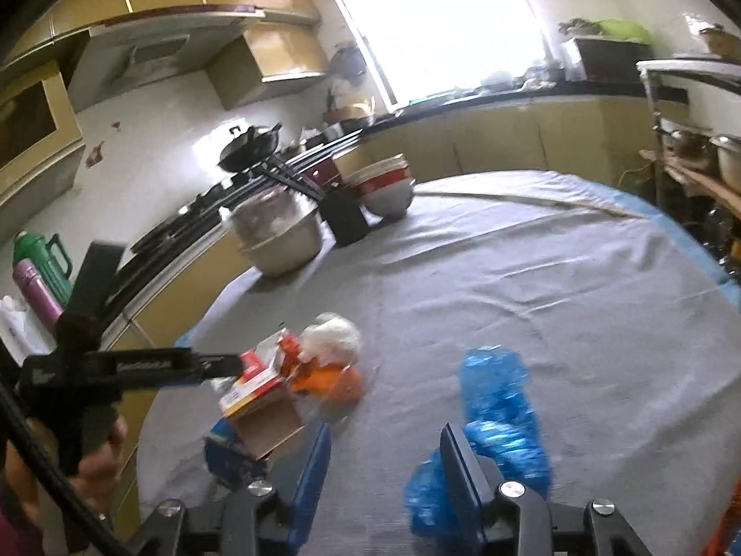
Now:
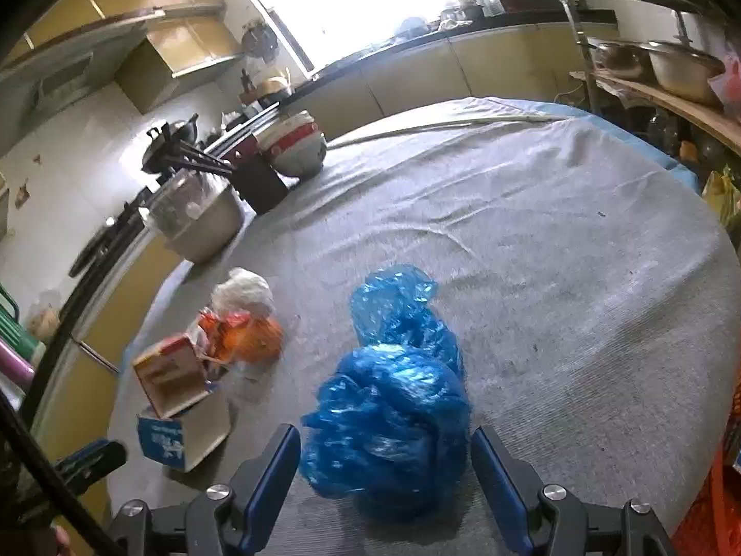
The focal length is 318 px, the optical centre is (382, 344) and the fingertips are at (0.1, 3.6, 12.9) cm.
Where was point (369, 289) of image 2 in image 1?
[472, 364]
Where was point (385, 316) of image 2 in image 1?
[485, 391]
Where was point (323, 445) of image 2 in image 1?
[421, 493]
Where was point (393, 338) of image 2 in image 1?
[491, 413]
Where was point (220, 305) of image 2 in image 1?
[310, 345]
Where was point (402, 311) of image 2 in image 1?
[500, 390]
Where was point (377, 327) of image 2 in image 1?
[478, 401]
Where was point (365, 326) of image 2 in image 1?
[468, 397]
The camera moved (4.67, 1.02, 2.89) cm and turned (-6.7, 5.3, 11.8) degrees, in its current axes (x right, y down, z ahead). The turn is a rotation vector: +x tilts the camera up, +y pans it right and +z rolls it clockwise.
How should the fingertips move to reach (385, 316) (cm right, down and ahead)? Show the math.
Same point in image 1: (485, 391)
Lens distortion: too large to triangulate
Depth ≈ 16.4 cm
Right of the camera = (x − centre x) × depth / focal length = (385 − 382) × 16.4 / 318 = 0.2 cm
Down from the camera = (y − centre y) × depth / focal length = (316 − 344) × 16.4 / 318 = -1.4 cm
Offset = (right, down, depth) − fingertips = (0.2, -1.4, 16.4) − (0.1, 3.6, 12.9) = (0.1, -5.0, 3.5) cm
Between the fingers? no
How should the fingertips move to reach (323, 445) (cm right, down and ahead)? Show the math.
Same point in image 1: (421, 493)
Lens distortion: too large to triangulate
Depth ≈ 12.1 cm
Right of the camera ≈ -2.4 cm
Down from the camera ≈ 4.0 cm
Offset = (right, down, depth) − fingertips = (-2.4, 4.0, 12.1) − (0.1, 3.6, 12.9) = (-2.5, 0.4, -0.8) cm
Between the fingers? maybe
